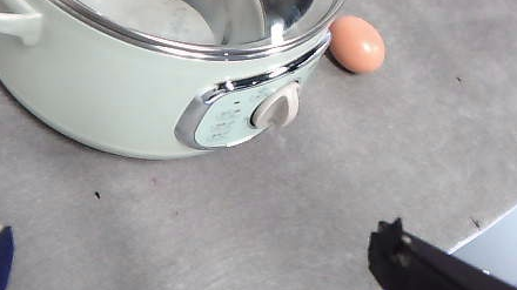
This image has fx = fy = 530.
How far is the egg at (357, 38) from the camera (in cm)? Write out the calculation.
Physical span ≈ 5.2 cm
Edges: (357, 18), (357, 72)
Span in pixels = 72 − 18 = 54 px
Distance from the camera = focal length × physical span ÷ span in pixels = 530 × 5.2 ÷ 54 = 51.0 cm
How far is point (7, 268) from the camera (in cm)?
12.9
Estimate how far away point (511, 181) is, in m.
0.494
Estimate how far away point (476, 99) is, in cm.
53.9
